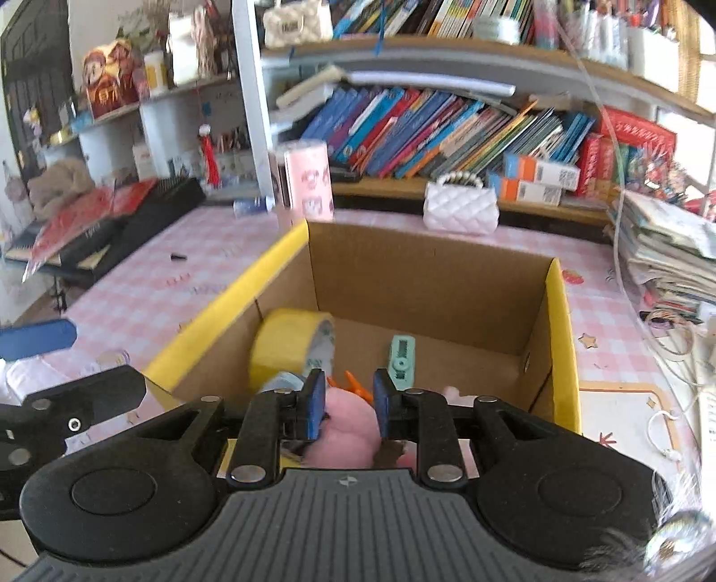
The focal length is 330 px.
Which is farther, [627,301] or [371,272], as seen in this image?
[627,301]

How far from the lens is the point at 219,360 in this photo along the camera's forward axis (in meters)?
0.232

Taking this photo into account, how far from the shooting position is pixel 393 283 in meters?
0.323

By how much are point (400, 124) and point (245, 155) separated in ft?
1.448

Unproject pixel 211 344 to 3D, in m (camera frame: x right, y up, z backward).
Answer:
(-0.095, -0.034, -0.223)

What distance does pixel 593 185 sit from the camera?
514 millimetres

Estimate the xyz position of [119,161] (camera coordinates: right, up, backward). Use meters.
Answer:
(-0.880, 0.527, -1.008)

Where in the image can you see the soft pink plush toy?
(349,425)

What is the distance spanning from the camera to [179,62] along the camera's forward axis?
1.571ft

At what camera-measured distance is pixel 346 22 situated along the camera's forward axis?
46.4cm

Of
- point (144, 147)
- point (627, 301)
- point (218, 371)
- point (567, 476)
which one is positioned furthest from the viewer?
point (144, 147)

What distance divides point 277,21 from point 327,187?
36.3cm

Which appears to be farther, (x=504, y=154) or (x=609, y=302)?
(x=504, y=154)

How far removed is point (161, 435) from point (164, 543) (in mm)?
40

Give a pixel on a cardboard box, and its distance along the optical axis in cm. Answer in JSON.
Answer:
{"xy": [560, 314], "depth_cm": 19.7}

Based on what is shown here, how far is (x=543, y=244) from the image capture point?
493 mm

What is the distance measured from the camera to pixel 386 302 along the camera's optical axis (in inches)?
13.43

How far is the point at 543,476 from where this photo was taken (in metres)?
0.049

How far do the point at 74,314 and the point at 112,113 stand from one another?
0.686m
